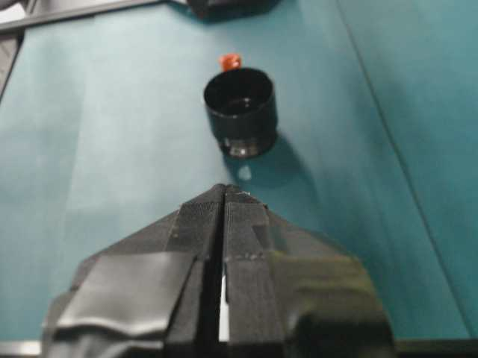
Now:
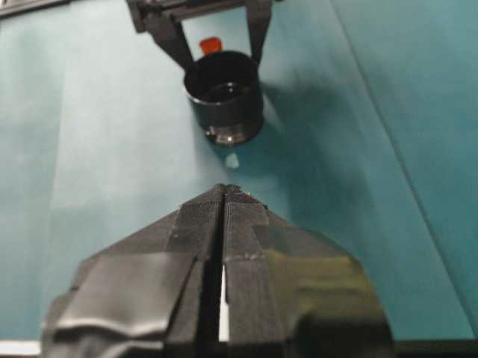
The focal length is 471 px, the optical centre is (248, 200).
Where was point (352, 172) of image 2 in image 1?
[360, 189]
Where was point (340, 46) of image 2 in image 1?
[353, 69]
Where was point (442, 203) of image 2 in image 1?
[448, 222]
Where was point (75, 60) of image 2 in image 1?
[96, 71]
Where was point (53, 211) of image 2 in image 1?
[68, 213]
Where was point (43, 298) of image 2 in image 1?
[54, 296]
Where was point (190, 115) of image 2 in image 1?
[207, 127]
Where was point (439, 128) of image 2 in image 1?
[447, 151]
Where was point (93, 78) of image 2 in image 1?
[113, 88]
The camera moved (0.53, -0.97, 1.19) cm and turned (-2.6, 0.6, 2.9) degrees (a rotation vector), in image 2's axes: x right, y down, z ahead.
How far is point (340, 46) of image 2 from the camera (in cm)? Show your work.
In image 1: (353, 69)
Lens distortion: small
With the camera's turn undone = (353, 69) rotated by (2.6, -0.6, -2.9) degrees = (342, 41)
Shift in y = 41 - 46 = -5 px, too small to triangulate
Depth by eye: about 53.2 cm
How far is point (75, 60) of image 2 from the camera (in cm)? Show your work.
In image 1: (96, 71)
Lens distortion: small
With the camera's turn undone = (96, 71) rotated by (2.6, -0.6, -2.9) degrees = (81, 55)
Shift in x = 81 - 75 = 6 px, too small to triangulate
Depth by eye: about 59.9 cm
